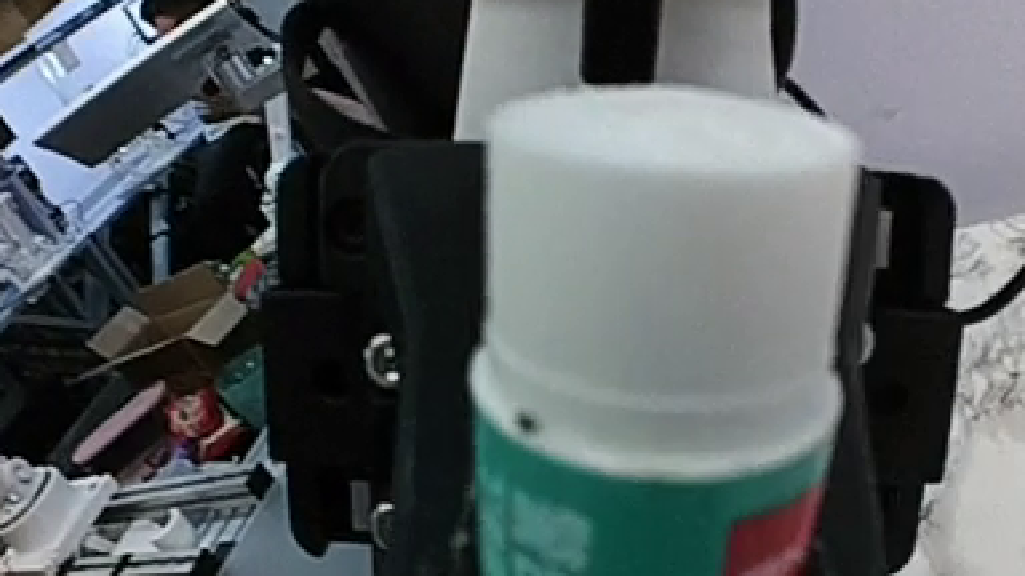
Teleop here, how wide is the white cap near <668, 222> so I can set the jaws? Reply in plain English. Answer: That'd be about 1.8 centimetres.
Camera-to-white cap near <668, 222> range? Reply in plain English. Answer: It's roughly 4.1 centimetres from the lens.
